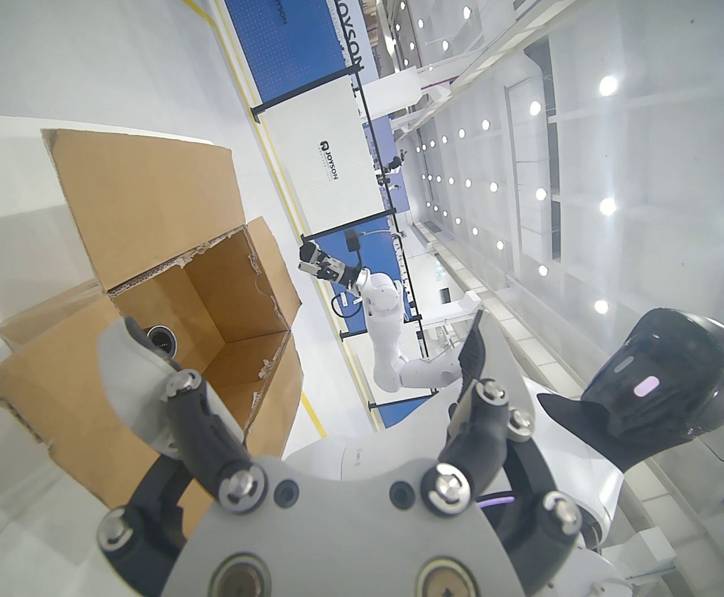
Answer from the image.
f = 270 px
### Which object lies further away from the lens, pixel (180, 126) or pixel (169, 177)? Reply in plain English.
Of pixel (180, 126) and pixel (169, 177), the more distant from the viewpoint is pixel (180, 126).

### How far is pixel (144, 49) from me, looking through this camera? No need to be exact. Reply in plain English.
Looking through the camera, pixel (144, 49) is about 136 centimetres away.

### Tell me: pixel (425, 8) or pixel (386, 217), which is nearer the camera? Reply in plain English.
Out of pixel (425, 8) and pixel (386, 217), closest to the camera is pixel (386, 217).

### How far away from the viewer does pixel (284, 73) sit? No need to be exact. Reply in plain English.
Judging by eye, pixel (284, 73) is 248 centimetres from the camera.

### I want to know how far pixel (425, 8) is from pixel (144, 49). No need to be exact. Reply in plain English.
Taking depth into account, pixel (425, 8) and pixel (144, 49) are 726 centimetres apart.

